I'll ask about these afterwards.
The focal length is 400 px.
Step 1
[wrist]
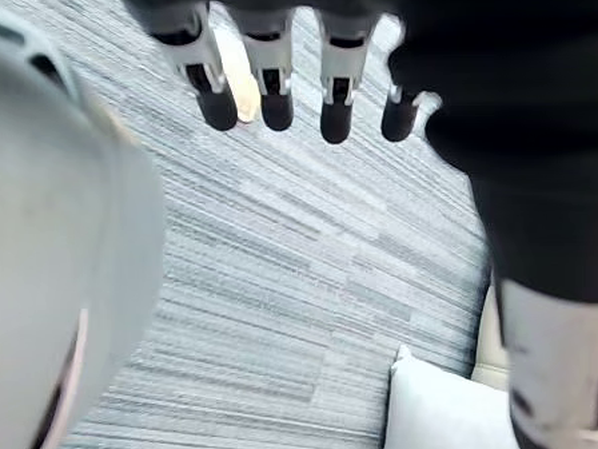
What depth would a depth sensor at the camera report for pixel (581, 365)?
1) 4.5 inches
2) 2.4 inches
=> 2
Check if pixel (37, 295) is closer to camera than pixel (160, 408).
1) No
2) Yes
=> 2
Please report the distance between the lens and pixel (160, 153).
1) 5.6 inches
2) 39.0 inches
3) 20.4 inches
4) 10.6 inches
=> 3
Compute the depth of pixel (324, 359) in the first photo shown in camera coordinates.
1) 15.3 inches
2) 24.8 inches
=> 2
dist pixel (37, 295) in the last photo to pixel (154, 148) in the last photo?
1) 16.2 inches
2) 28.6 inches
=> 1
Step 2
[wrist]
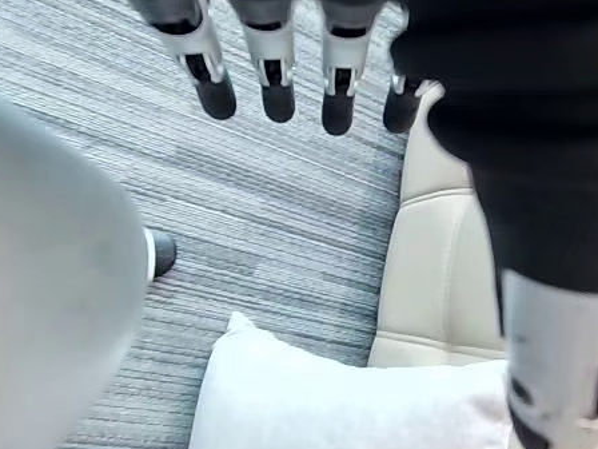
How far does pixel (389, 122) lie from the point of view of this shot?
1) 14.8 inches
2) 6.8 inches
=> 2
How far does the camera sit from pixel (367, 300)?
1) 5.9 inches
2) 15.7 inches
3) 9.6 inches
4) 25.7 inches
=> 4
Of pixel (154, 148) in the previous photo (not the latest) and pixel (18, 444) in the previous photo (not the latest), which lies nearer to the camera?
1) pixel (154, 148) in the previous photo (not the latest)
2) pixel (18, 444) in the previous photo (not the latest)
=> 2
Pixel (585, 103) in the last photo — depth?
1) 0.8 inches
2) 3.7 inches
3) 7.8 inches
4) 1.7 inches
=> 4
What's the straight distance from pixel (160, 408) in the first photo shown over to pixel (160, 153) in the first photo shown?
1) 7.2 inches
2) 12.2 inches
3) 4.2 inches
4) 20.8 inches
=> 2
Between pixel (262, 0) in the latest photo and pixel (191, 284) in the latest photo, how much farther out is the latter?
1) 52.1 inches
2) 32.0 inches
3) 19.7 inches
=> 3
